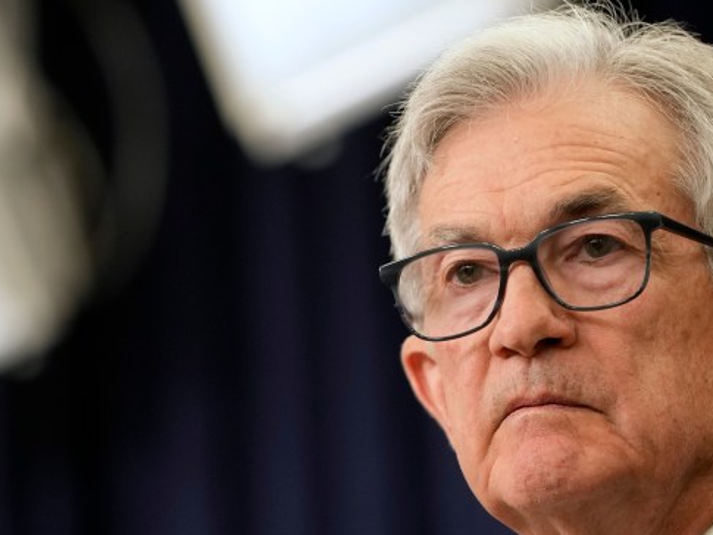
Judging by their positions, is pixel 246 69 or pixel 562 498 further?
pixel 246 69

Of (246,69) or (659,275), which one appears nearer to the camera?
(659,275)

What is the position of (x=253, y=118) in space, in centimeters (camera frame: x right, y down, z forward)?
(-16, -23, 580)

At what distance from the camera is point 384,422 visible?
6123 millimetres

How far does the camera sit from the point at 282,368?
6.43 metres

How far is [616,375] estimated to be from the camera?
9.62 ft

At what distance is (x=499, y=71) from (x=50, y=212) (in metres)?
3.64

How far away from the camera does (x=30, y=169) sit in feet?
22.2

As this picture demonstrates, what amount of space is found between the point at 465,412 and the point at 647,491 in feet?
0.67

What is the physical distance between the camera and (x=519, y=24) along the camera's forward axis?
3.36 meters

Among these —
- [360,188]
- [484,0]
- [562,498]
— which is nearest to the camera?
[562,498]

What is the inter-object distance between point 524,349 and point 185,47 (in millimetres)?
4032

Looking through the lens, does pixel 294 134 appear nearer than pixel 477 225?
No

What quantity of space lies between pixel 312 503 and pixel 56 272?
2.44 feet

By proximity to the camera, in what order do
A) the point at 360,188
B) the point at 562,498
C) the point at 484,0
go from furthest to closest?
the point at 360,188 > the point at 484,0 > the point at 562,498

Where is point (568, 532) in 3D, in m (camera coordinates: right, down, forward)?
(0.17, 0.21, 2.98)

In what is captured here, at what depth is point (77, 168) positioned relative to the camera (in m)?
7.08

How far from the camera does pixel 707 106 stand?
3145 millimetres

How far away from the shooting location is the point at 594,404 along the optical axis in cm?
292

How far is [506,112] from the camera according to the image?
10.5 feet

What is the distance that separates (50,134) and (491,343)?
13.4 feet

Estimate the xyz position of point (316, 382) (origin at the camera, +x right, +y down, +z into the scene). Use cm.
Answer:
(-7, 20, 636)

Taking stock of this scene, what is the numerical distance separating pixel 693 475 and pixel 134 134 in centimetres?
411
